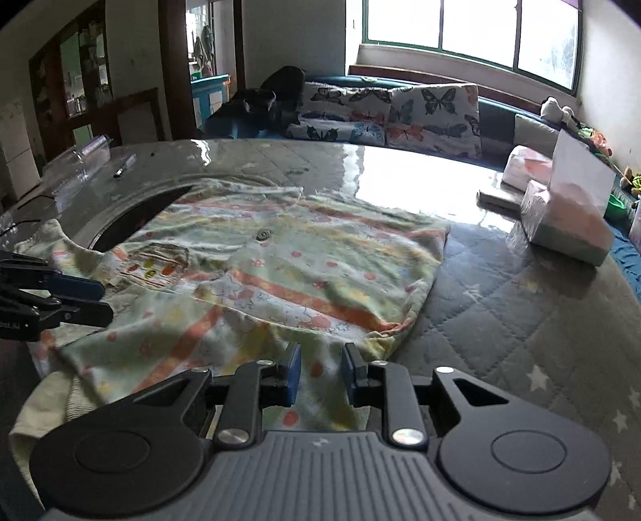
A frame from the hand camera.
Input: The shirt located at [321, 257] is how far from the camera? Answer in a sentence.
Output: In this image, the depth of the shirt located at [321, 257] is roughly 26.1 centimeters.
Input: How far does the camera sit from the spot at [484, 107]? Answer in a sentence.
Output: The camera sees the spot at [484, 107] at a depth of 143.3 centimeters.
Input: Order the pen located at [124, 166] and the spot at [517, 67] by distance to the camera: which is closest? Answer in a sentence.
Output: Of the pen located at [124, 166] and the spot at [517, 67], nearest the camera position is the pen located at [124, 166].
